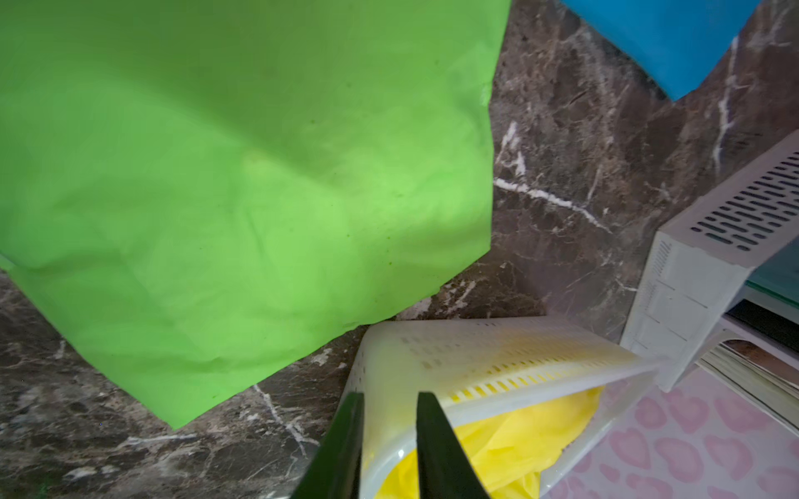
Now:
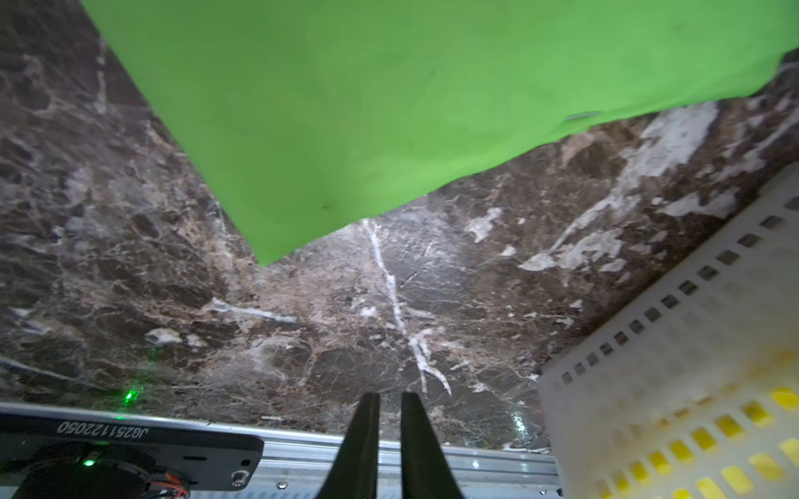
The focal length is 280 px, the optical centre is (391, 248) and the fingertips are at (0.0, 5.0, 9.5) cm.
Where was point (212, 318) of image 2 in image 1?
[126, 450]
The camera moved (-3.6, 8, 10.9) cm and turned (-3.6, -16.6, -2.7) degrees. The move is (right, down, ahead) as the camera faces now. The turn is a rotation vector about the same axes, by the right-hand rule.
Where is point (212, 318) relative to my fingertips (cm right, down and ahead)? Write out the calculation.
In image 1: (126, 450)
Lens distortion: small, but non-square pixels can throw off triangulation
Depth ~ 14.8 cm
Right of the camera ~ -9.5 cm
Down from the camera ~ 3.5 cm
Offset = (right, down, depth) - fingertips = (-9.5, 3.5, 14.8) - (0.0, 5.0, 9.5) = (-9.5, -1.5, 5.3) cm
If I closed now, would that point be between the fingertips? no
